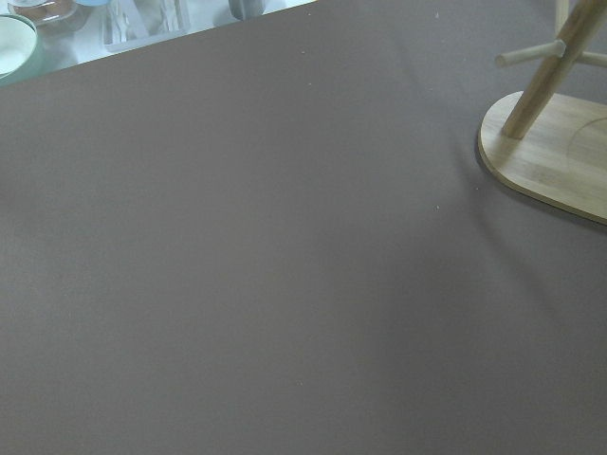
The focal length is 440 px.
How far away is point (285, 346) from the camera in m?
0.41

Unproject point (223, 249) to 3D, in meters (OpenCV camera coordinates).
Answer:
(-0.083, 0.020, 0.456)

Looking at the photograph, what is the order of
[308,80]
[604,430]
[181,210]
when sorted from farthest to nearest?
[308,80], [181,210], [604,430]

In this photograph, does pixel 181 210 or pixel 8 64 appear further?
pixel 8 64

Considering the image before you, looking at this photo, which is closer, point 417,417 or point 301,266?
point 417,417

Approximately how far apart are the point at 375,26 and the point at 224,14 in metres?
0.32

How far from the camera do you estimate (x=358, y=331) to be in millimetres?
416

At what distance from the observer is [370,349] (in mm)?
409

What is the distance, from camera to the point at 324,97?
0.52 metres

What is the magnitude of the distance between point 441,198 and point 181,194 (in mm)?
279

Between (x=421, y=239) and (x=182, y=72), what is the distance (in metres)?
0.35

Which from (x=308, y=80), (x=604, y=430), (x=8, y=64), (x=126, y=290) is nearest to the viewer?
(x=604, y=430)

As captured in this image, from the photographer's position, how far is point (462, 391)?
39.1 cm

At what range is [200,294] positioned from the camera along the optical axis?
439 millimetres

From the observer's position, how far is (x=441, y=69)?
52.2 centimetres

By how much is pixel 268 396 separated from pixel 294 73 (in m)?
0.37

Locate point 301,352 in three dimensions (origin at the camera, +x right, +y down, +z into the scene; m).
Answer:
(-0.003, 0.114, 0.412)

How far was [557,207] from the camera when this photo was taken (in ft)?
1.47

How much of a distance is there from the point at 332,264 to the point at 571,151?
0.28 meters

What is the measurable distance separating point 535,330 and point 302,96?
351mm

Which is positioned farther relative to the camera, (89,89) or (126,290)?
(89,89)

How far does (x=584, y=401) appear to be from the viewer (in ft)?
1.25

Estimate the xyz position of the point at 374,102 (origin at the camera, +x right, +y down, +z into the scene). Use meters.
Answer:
(0.081, -0.148, 0.512)
